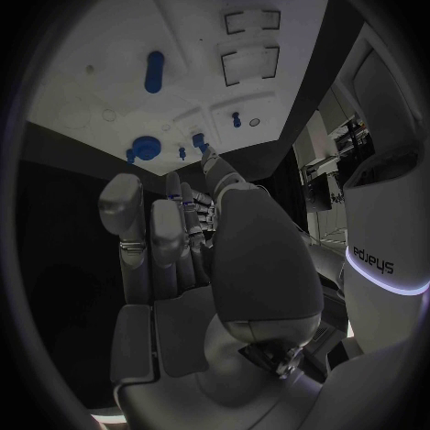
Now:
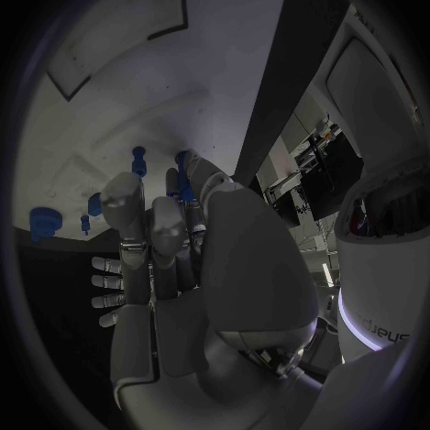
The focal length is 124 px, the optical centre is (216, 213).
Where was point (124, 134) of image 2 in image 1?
[232, 104]
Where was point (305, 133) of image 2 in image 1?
[344, 117]
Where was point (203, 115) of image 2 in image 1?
[269, 103]
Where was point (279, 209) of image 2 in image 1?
[313, 189]
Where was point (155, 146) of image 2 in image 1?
[243, 113]
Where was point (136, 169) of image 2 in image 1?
[236, 123]
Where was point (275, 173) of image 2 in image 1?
[313, 152]
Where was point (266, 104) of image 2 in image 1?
[302, 99]
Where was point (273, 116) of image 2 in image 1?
[306, 106]
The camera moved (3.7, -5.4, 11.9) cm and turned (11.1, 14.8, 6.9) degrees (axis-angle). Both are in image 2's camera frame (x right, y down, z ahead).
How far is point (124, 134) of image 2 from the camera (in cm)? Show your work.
Match in image 1: (232, 104)
Lens distortion: too large to triangulate
Depth by eye ~ 7.4 cm
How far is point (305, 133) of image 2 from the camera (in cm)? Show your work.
Match in image 1: (344, 117)
Lens distortion: too large to triangulate
Depth by eye ~ 70.2 cm
